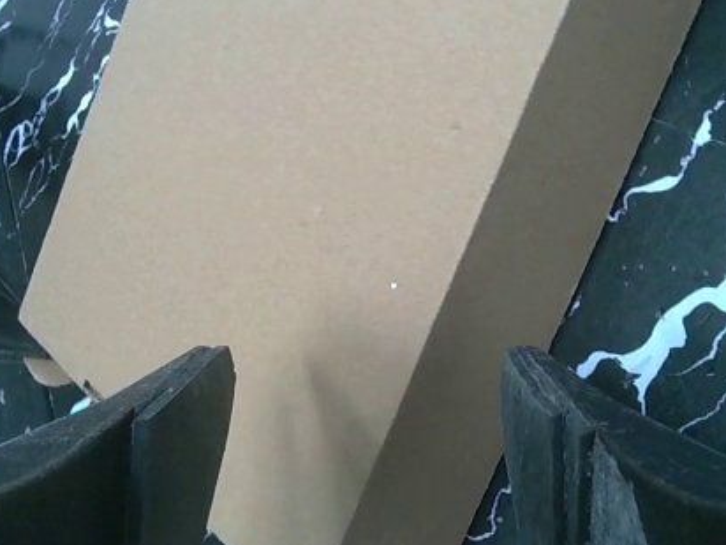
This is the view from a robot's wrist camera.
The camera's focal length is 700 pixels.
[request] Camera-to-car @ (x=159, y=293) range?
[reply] no car visible
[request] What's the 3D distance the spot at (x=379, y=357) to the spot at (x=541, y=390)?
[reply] approximately 5.3 cm
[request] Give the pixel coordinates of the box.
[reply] (x=363, y=134)
